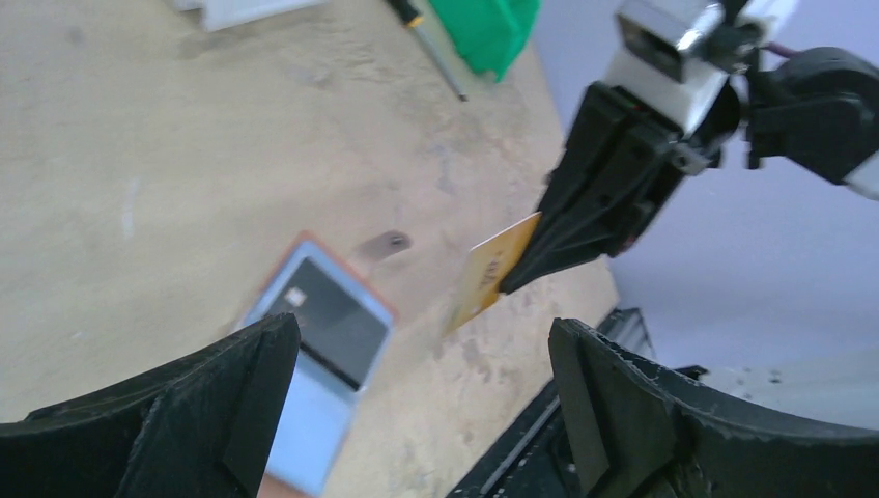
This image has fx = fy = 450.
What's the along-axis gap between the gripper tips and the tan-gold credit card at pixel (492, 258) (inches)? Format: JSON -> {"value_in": 3.2}
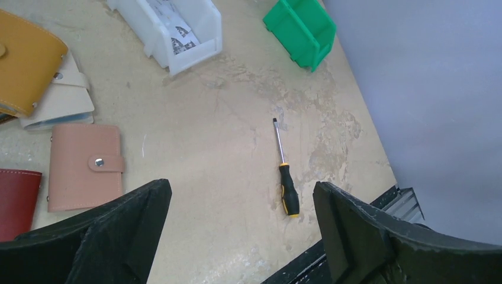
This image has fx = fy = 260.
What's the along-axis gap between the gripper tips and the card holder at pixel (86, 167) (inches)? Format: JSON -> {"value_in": 4.1}
